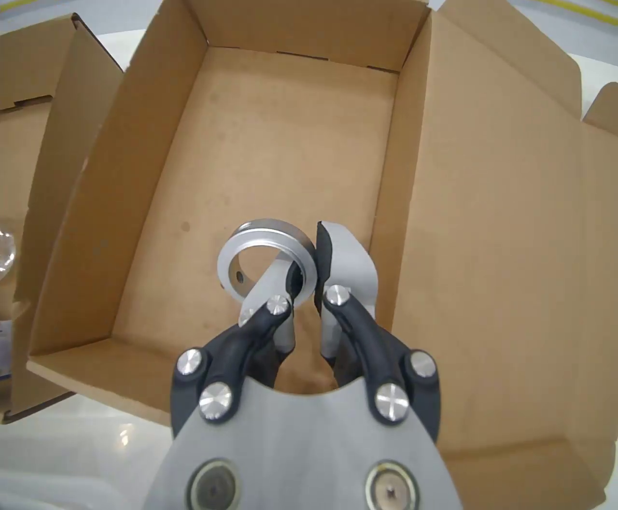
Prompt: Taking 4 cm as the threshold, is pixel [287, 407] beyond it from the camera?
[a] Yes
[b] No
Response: a

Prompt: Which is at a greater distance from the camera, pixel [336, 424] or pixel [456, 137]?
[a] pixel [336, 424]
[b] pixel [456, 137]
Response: b

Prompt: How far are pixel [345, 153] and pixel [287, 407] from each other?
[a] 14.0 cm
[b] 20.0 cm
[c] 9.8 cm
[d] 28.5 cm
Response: b

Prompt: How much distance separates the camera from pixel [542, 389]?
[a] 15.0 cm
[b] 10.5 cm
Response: a

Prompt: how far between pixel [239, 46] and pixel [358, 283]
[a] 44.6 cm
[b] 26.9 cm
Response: b

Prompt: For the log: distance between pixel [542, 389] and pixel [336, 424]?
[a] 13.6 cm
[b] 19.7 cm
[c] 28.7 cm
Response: b

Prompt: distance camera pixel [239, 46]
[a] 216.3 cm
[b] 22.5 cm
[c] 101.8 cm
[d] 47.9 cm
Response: b

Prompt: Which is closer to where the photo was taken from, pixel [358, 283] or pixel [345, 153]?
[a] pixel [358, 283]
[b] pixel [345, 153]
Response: a

